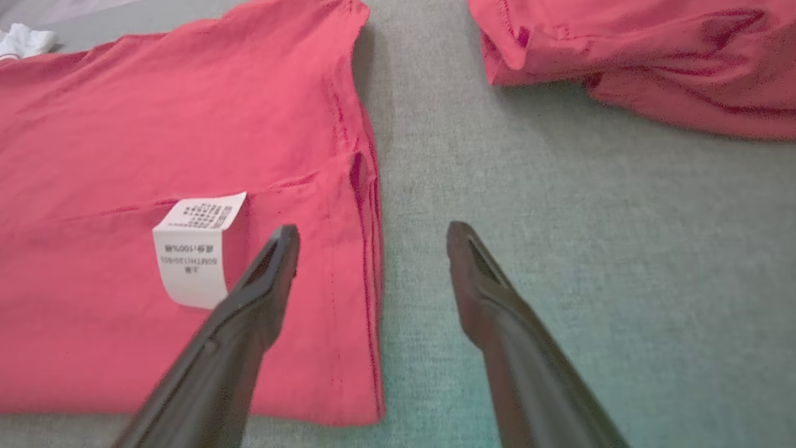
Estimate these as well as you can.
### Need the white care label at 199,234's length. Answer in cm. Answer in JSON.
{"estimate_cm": 4.4}

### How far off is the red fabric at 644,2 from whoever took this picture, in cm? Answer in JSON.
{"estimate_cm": 14.9}

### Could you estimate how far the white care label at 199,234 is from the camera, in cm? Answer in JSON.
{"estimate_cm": 13.3}

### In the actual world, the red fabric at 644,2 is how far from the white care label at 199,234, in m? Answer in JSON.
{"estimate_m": 0.197}

